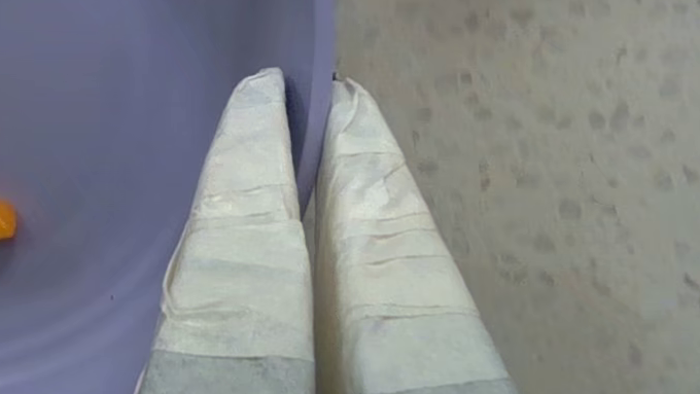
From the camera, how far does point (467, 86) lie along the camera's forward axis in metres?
0.142

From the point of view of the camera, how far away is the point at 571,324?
0.167m

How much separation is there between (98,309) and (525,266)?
101 mm

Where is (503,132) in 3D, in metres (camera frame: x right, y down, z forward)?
(0.031, -0.014, 0.146)

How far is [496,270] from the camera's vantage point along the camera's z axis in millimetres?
159

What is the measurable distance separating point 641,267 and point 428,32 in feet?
0.241

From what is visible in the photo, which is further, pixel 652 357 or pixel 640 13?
pixel 652 357

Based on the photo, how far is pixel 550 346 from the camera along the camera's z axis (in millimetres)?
169

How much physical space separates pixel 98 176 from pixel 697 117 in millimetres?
132

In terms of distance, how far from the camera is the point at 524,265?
160 millimetres

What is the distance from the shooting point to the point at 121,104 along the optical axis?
0.148 m

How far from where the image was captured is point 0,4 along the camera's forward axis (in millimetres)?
139

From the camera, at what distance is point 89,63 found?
0.476 feet

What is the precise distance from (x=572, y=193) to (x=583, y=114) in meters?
0.018

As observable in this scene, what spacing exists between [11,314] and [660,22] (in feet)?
0.533

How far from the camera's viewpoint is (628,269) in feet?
0.533

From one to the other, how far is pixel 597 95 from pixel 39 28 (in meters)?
0.122

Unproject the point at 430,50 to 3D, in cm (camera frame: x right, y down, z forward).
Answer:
(1.6, -3.0, 13.8)

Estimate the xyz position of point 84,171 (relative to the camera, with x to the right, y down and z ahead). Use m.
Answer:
(-0.064, -0.006, 0.153)
